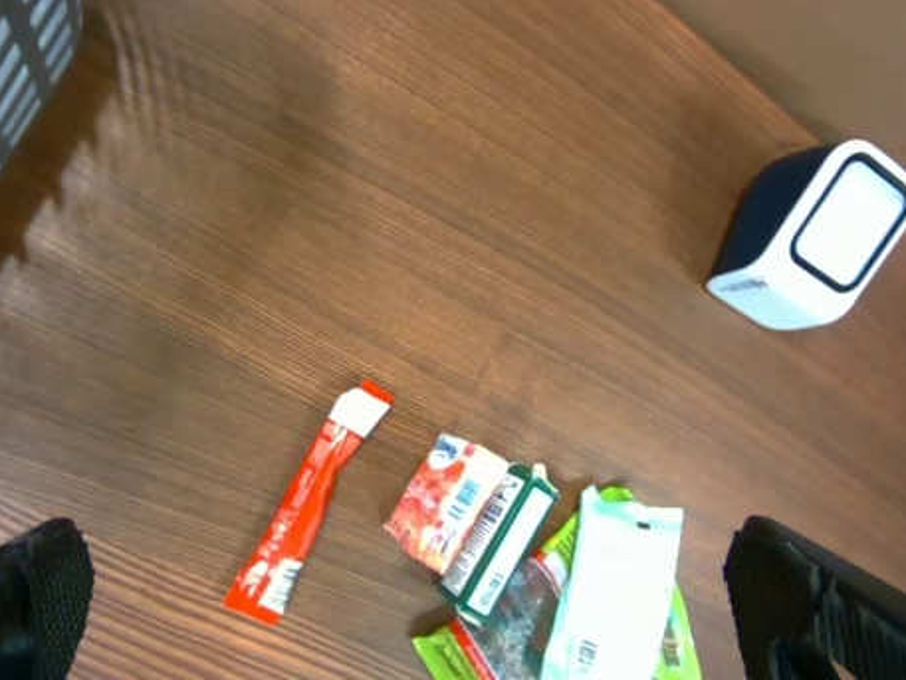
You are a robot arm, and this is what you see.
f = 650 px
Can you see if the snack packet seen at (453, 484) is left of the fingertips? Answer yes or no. no
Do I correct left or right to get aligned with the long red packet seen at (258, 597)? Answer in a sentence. The lateral correction needed for the long red packet seen at (258, 597) is to the left.
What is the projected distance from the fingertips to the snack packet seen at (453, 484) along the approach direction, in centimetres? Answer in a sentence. Projected onto the approach axis, the distance from the fingertips to the snack packet seen at (453, 484) comes to 22.2 centimetres.
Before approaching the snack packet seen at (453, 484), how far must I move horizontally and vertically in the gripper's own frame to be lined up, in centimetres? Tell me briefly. Move 2.4 centimetres to the right and 17.4 centimetres down.
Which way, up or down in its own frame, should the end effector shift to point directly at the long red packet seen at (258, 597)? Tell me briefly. Go down.
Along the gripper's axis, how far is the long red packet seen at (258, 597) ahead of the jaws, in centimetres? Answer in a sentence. Counting only the direction the gripper points, the long red packet seen at (258, 597) is ahead of the jaw tips by 19.5 centimetres.
